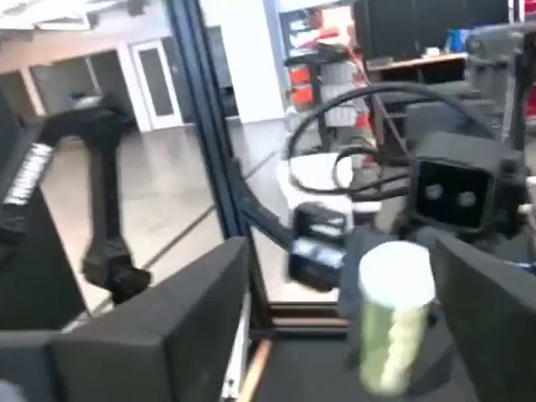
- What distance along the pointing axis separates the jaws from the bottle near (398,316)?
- 24 millimeters.
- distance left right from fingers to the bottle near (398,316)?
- Right: 26 millimeters.
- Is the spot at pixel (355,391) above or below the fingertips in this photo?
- Below.
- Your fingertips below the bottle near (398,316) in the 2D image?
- No.
